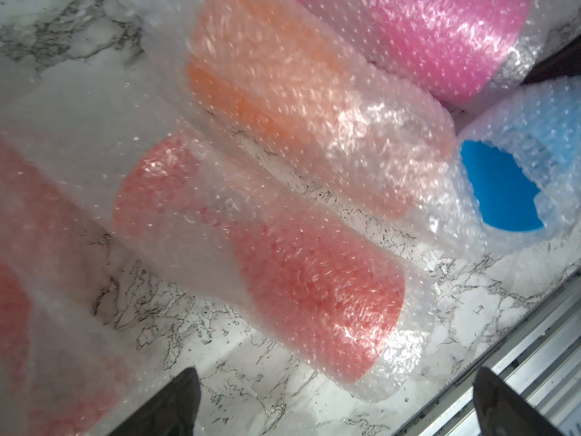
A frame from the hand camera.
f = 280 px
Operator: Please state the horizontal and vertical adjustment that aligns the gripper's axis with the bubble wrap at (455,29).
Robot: 8.7cm to the right, then 11.5cm up
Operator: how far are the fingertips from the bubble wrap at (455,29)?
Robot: About 22.1cm
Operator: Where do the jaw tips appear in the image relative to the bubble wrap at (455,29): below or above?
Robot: Below
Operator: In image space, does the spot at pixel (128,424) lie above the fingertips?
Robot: No
